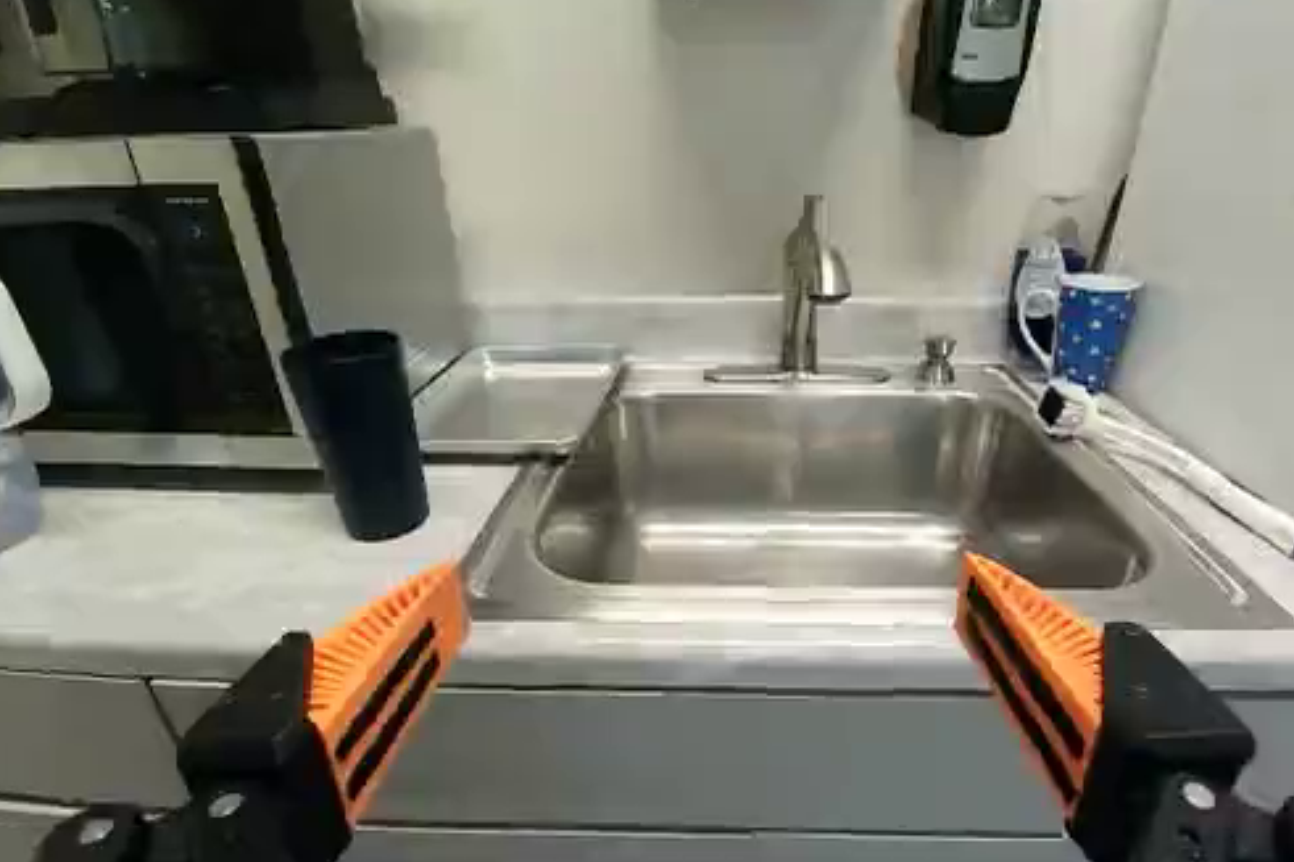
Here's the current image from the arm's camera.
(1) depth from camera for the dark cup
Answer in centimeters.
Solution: Roughly 47.5 cm.
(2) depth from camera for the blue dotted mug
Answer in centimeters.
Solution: Roughly 72.6 cm.
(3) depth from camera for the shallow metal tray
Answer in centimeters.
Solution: Roughly 86.3 cm.
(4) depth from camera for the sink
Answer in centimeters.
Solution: Roughly 82.8 cm.
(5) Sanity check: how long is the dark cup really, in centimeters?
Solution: Roughly 17.4 cm.
